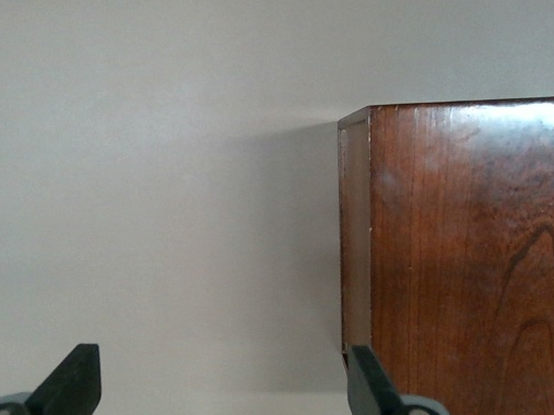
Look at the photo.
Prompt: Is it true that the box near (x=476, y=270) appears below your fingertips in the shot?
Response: No

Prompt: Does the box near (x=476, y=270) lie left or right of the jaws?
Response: Right

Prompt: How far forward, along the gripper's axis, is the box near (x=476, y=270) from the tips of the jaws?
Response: Roughly 228 millimeters

